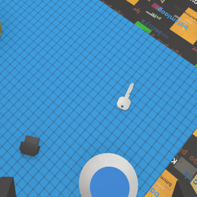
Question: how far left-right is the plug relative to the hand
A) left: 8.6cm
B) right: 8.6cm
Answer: A) left: 8.6cm

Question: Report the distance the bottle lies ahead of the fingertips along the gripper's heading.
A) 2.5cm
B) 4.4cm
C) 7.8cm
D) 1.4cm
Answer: B) 4.4cm

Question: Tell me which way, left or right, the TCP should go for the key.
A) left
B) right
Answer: B) right

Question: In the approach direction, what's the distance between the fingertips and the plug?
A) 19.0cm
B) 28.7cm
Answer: A) 19.0cm

